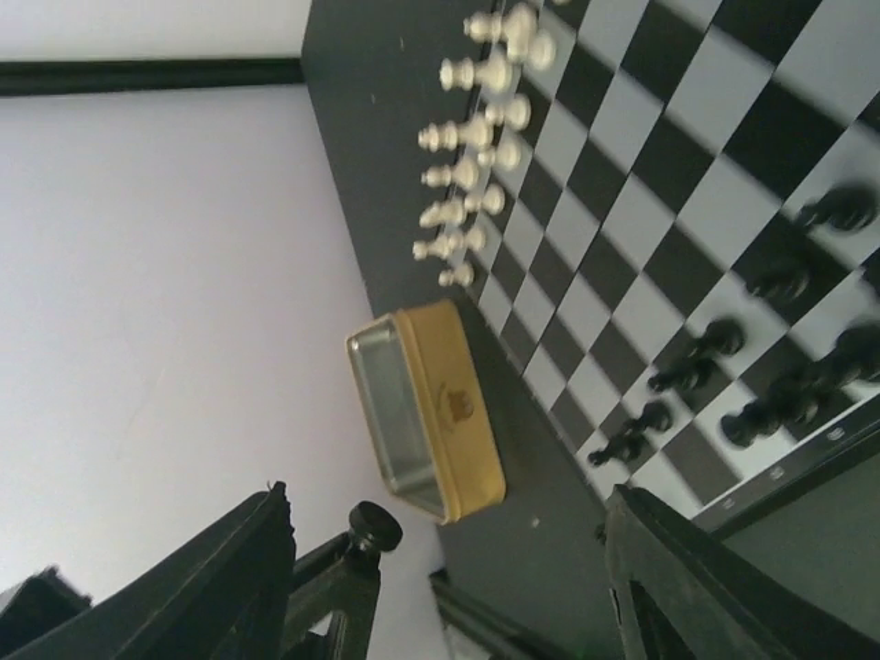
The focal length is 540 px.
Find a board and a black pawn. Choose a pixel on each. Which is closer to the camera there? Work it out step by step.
Board: at (692, 120), depth ≈ 20.8 cm
Black pawn: at (847, 206), depth ≈ 16.1 cm
Depths: 16.1 < 20.8
Closer: black pawn
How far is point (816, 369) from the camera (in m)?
0.181
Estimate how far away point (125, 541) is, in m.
0.595
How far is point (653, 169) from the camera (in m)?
0.229
